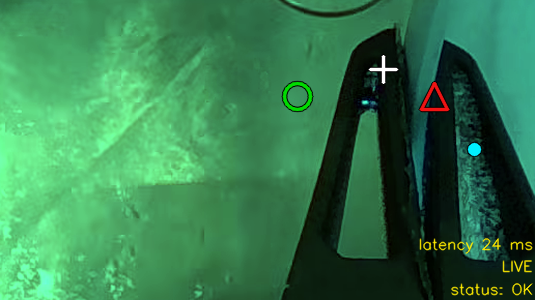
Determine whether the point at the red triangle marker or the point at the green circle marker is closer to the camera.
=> Pretty sure it's the point at the red triangle marker.
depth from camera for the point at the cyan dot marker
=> The point at the cyan dot marker sits about 10.7cm away.
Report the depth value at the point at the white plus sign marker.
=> Looks like 11.7cm.
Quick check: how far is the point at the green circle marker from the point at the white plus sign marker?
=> My estimate is 26.1cm.
